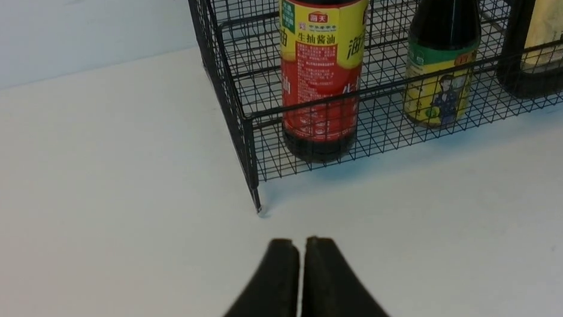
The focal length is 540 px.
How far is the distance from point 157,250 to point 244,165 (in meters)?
0.100

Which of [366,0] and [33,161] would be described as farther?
[33,161]

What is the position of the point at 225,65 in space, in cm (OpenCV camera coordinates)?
(-4.1, -6.8, 39.5)

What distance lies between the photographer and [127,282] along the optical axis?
42.8 centimetres

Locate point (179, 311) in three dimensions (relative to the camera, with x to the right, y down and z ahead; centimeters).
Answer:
(-7.6, 11.4, 40.8)

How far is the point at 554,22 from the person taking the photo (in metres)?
0.444

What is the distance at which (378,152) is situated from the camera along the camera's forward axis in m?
0.519

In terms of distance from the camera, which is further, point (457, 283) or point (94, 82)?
point (94, 82)

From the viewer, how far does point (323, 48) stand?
0.367 m

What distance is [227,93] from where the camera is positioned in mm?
452

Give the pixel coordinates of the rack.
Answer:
(215,11)

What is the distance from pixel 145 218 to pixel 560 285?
0.338 m

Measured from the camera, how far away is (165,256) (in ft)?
1.454

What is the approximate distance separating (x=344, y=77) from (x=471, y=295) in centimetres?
18.9

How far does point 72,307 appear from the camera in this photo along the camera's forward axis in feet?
1.360

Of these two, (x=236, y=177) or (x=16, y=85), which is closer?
(x=236, y=177)

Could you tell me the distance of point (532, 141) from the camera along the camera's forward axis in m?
0.525

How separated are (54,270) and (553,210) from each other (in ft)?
1.368
